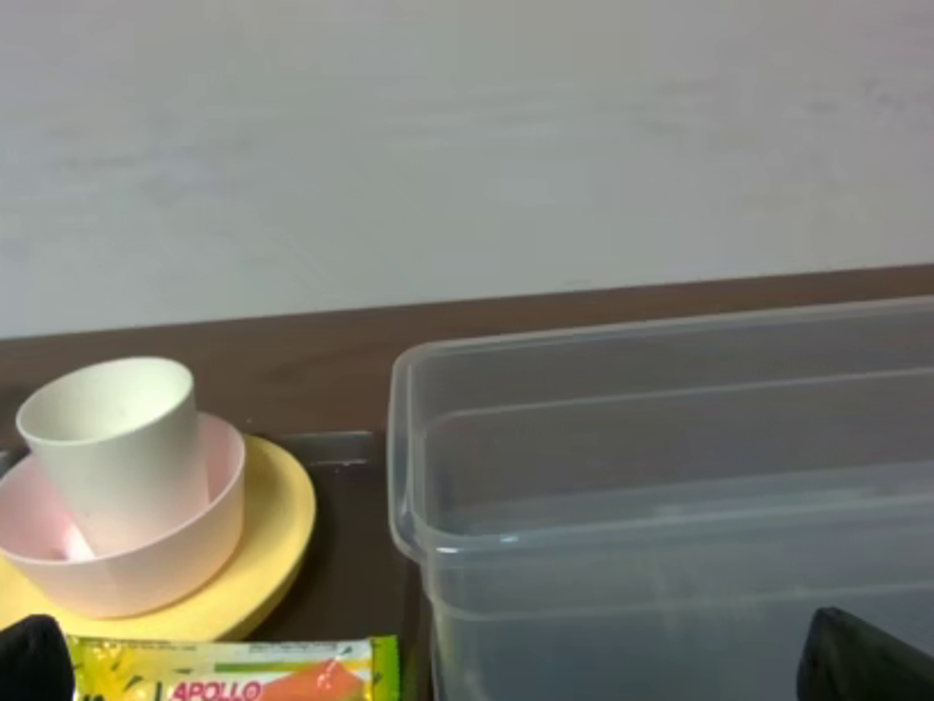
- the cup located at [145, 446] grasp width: 6.8 cm
